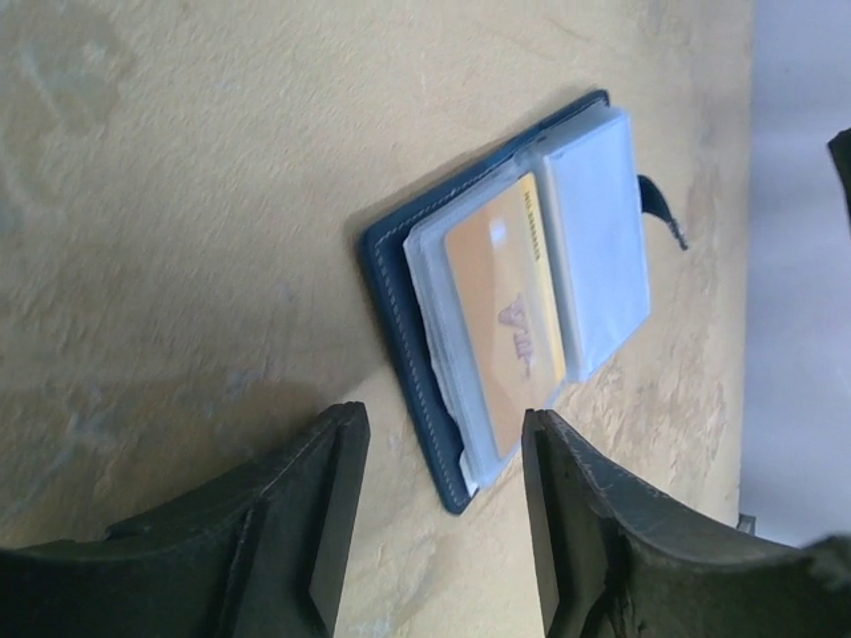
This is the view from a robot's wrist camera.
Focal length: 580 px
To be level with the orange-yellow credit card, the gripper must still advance 6.3 centimetres.
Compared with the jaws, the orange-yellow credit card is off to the right.
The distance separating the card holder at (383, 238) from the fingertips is 4.9 centimetres.
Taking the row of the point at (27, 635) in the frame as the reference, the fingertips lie above it.
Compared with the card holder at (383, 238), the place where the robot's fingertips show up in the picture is lower.
